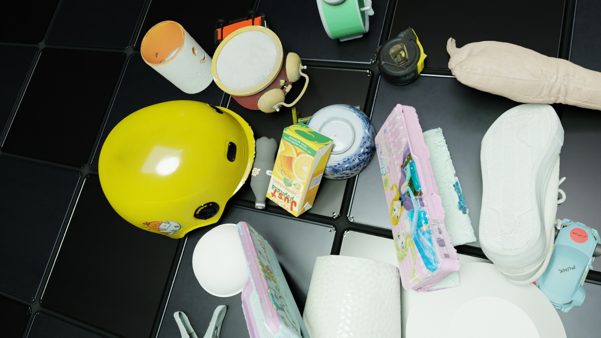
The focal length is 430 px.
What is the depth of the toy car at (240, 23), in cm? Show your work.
Edge pixels: (214, 37), (266, 16)
Real size ≈ 9.7 cm
Size in pixels = √((266 - 214)² + (37 - 16)²) = 56 px
Depth = focal length × real size / size in pixels = 430 × 9.7 / 56 = 74.5 cm
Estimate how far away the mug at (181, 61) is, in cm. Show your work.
Edge pixels: (149, 29), (207, 87)
Real size ≈ 13.9 cm
Size in pixels = √((207 - 149)² + (87 - 29)²) = 82 px
Depth = focal length × real size / size in pixels = 430 × 13.9 / 82 = 72.9 cm
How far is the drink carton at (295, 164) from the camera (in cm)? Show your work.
Edge pixels: (311, 128), (284, 209)
Real size ≈ 12.0 cm
Size in pixels = √((311 - 284)² + (209 - 128)²) = 85 px
Depth = focal length × real size / size in pixels = 430 × 12.0 / 85 = 60.7 cm
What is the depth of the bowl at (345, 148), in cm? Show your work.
Edge pixels: (341, 104), (341, 179)
Real size ≈ 10.9 cm
Size in pixels = 179 - 104 = 75 px
Depth = focal length × real size / size in pixels = 430 × 10.9 / 75 = 62.5 cm
